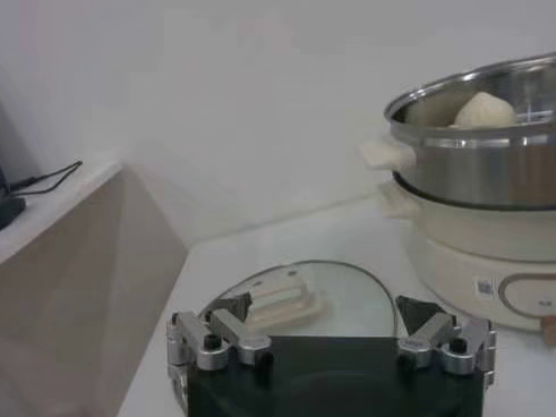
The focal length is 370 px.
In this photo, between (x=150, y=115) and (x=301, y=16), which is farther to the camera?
(x=150, y=115)

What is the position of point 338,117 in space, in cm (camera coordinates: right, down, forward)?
(11.0, -16.6, 67.3)

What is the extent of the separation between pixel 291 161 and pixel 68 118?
15.87 inches

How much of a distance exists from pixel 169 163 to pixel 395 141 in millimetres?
469

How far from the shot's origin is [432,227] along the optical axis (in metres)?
0.375

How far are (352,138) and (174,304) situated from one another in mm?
420

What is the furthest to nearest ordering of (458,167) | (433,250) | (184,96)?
(184,96) > (433,250) > (458,167)

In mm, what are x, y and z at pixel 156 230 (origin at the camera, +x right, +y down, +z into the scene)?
(-241, 44, 771)

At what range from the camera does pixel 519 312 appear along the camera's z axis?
0.334 meters

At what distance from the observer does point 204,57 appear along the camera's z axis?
64.1 centimetres

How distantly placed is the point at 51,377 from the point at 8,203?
60.4cm

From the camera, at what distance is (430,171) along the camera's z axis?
0.337 metres

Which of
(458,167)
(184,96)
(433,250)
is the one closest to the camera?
(458,167)

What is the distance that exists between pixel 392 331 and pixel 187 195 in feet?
1.570

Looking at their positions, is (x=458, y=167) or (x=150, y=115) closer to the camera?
(x=458, y=167)

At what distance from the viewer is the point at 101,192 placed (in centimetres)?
73.9

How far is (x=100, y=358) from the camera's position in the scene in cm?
90.1

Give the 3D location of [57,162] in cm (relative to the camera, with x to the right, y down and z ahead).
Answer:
(-40.7, -8.5, 72.4)

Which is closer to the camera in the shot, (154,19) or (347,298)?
(347,298)

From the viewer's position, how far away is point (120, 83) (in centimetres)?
66.3

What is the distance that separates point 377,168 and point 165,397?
1.141ft

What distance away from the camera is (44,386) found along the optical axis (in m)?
0.939

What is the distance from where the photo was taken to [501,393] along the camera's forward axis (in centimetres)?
30.9
